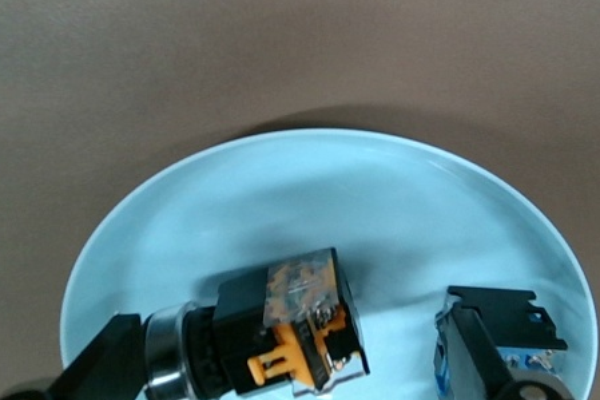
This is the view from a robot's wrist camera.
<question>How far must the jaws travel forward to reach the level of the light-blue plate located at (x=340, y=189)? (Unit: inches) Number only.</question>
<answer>0.4</answer>
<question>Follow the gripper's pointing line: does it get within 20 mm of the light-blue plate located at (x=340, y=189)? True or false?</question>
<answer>false</answer>
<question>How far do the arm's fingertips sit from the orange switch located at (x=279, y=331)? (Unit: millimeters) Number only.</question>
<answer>12</answer>
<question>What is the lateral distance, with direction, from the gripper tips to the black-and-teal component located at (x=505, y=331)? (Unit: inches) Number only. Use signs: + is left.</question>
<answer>-2.6</answer>
